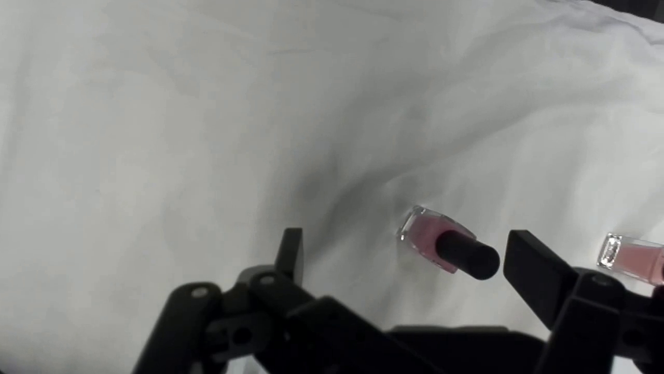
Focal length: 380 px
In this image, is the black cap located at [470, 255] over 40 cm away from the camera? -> no
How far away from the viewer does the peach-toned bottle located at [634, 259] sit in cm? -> It's about 26.0 cm away.
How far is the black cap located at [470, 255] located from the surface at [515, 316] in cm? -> approx 12.5 cm
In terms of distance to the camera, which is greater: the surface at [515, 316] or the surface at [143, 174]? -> The surface at [515, 316] is more distant.
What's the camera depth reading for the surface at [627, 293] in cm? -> 11.6 cm from the camera.
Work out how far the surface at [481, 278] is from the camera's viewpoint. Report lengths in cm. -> I'd say 18.8 cm.
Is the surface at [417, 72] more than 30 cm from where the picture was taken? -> no
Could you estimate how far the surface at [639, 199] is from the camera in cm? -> I'd estimate 28.2 cm.
